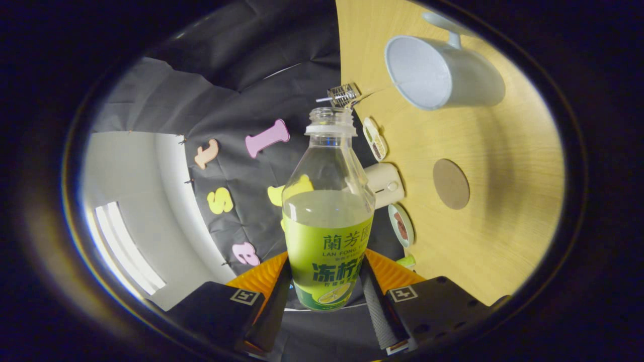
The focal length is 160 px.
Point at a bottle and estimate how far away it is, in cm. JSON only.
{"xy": [327, 194], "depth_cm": 8.5}
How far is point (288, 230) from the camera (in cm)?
9.4
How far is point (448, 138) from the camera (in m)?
0.189
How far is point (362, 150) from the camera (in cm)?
75.8
